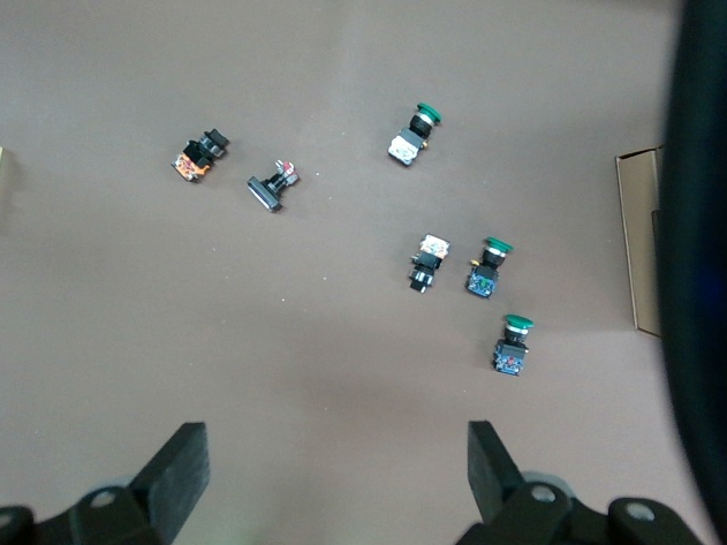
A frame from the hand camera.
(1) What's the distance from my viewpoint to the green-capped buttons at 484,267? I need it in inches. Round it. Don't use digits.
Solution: twenty-four inches
